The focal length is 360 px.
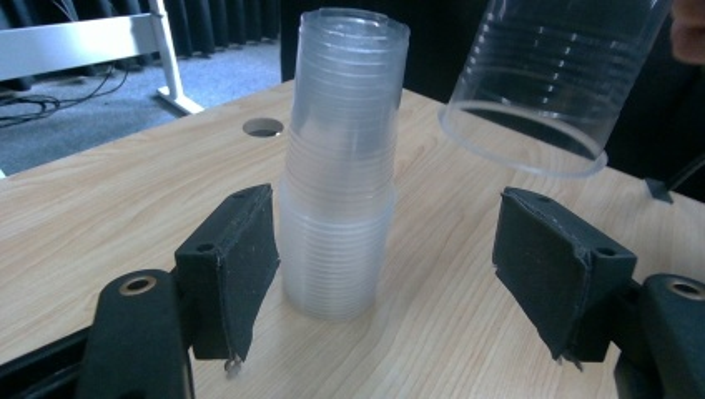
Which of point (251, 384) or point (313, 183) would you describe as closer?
point (313, 183)

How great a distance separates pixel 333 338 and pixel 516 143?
17.3 cm

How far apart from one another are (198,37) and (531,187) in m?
2.223

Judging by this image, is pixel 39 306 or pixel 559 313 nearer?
pixel 559 313

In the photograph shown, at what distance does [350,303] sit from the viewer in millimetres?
240

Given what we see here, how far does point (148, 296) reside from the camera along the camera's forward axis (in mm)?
63

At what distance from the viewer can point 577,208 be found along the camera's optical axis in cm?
38.2

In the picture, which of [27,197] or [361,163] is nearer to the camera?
[361,163]

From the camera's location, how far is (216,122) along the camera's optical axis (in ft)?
1.470

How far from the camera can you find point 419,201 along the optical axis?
36.5 cm

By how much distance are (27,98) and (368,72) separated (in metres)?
2.101

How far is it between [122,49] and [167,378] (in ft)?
5.863

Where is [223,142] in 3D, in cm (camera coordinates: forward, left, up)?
(41.5, 14.8, 6.7)

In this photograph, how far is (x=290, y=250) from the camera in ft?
0.719

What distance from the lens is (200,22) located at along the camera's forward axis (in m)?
2.053

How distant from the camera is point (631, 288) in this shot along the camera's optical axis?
70mm

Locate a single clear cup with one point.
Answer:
(551, 75)

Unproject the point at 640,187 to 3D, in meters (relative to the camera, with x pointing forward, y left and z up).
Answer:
(0.430, -0.347, 0.016)
